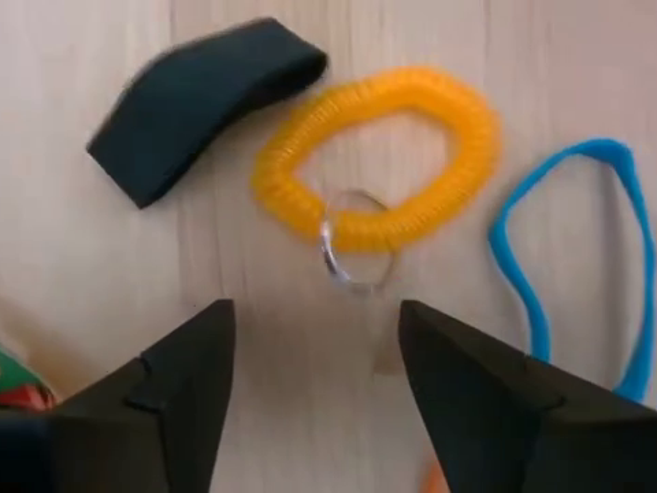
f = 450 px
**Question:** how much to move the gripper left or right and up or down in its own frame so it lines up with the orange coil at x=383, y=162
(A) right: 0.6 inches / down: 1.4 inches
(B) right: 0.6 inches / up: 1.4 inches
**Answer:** B

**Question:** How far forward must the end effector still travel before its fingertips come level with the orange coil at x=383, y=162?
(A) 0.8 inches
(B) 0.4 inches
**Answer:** A

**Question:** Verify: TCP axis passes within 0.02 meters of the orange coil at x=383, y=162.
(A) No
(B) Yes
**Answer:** A

